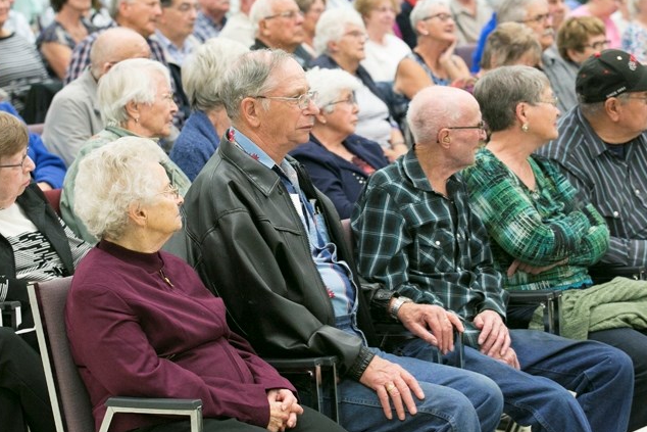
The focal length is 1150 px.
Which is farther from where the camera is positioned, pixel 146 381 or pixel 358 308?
pixel 358 308

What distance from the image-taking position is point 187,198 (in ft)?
9.50

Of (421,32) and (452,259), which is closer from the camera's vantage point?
(452,259)

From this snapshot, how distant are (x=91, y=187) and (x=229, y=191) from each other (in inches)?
14.1

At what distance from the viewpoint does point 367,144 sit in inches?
187

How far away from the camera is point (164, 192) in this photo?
8.59 ft

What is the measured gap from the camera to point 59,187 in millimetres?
4214

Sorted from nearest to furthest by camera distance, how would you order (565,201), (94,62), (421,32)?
1. (565,201)
2. (94,62)
3. (421,32)

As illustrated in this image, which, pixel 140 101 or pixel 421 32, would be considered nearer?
pixel 140 101

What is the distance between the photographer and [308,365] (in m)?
2.69

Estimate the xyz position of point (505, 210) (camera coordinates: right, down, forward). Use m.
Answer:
(0.55, -0.02, 3.48)

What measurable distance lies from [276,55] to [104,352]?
3.42ft

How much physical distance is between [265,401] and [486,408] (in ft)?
2.07

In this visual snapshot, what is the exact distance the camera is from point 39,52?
6.47 metres

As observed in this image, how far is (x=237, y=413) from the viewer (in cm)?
249

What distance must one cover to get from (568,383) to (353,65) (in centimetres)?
278

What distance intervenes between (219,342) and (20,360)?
53 cm

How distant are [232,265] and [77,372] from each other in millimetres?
475

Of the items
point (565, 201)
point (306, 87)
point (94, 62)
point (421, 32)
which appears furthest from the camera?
point (421, 32)

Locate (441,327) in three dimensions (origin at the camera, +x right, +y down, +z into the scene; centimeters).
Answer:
(31, 29, 306)

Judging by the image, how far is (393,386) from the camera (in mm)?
2764

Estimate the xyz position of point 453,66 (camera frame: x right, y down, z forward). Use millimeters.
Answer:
(741, -849, 6583)

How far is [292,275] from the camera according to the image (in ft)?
9.29
